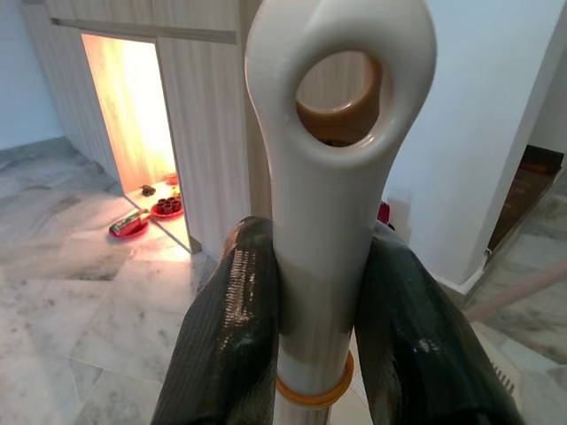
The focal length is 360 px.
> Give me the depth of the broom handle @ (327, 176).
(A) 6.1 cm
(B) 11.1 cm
(A)
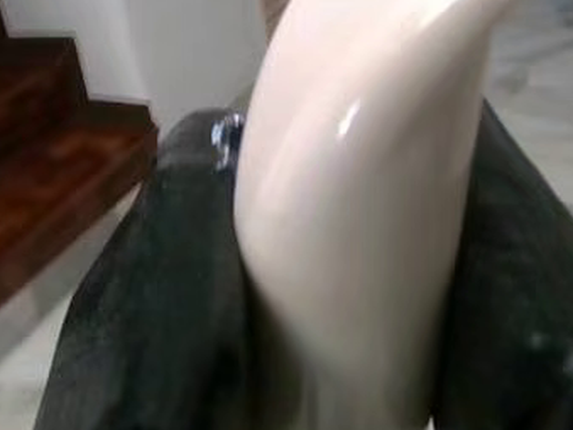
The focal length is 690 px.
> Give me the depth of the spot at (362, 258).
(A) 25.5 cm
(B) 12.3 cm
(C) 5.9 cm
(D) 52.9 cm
(C)
